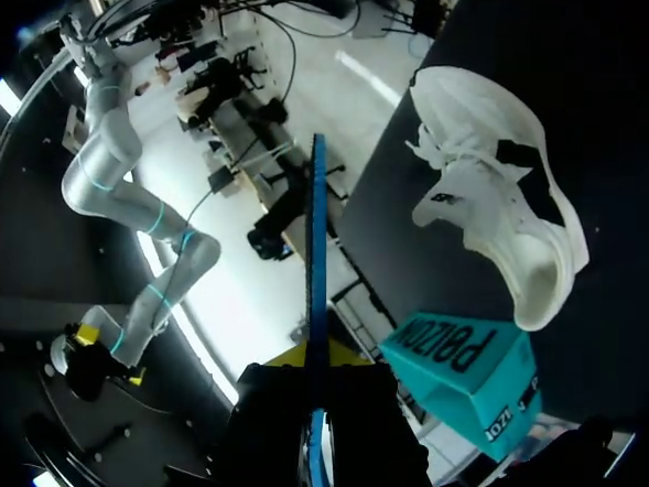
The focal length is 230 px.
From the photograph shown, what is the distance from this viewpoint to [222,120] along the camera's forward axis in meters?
3.362

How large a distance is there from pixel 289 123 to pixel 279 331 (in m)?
2.686

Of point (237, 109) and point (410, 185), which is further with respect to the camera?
point (237, 109)

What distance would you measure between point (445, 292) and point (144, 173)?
4594 millimetres

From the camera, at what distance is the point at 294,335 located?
2.610 m

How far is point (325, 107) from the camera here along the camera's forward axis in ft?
5.735

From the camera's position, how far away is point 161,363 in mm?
2245

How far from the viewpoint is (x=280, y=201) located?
2.070 metres

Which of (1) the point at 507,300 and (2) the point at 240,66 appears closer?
(1) the point at 507,300

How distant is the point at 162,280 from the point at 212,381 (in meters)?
2.523

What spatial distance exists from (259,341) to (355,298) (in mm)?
1466

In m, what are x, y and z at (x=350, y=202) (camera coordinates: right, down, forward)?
(0.075, -0.117, 0.648)

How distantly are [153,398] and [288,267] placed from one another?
2.594 m

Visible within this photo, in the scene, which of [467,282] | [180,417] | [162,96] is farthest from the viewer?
[162,96]

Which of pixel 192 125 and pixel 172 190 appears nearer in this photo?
pixel 192 125

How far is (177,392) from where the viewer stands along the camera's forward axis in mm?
2186

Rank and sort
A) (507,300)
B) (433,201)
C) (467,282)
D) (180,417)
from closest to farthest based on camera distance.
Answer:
(433,201), (507,300), (467,282), (180,417)

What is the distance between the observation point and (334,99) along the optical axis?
1580 mm

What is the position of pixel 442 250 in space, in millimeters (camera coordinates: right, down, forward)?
(224, 11, 402)

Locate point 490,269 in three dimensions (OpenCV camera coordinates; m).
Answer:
(0.268, 0.038, 0.304)

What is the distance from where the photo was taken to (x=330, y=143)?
207.1 centimetres

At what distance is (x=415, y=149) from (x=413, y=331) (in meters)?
0.481

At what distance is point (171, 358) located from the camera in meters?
2.318
